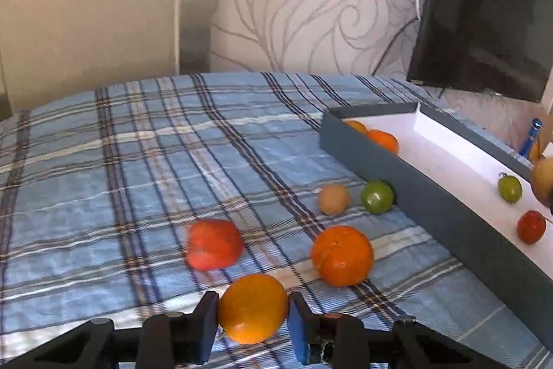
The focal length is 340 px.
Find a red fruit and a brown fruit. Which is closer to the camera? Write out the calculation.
Red fruit: pixel (215, 240), depth ≈ 19.5 cm
Brown fruit: pixel (333, 200), depth ≈ 24.8 cm
Compare the depths: 19.5 < 24.8
Closer: red fruit
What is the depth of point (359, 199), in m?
0.28
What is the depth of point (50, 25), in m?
0.36
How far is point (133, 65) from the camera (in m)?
0.47
